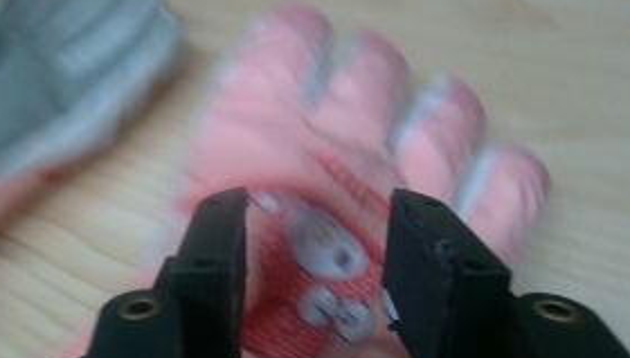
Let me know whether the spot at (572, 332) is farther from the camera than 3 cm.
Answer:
Yes.
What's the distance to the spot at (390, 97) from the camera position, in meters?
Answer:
0.177 m.
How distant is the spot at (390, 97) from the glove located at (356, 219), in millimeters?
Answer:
57 mm.
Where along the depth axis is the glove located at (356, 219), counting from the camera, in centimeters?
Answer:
13.9 cm.
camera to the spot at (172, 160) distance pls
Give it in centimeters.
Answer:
19.8 cm.
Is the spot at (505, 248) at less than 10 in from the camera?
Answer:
Yes.
